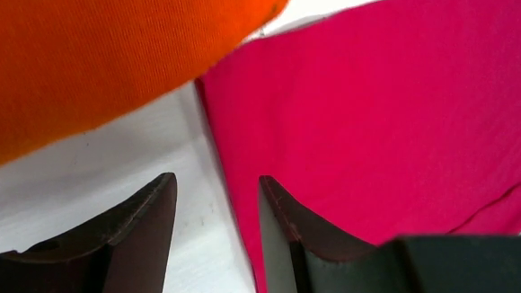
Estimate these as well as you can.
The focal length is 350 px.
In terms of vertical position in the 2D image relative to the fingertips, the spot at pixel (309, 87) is further up.
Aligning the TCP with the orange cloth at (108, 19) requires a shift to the left.
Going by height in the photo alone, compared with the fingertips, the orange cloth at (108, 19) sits higher.
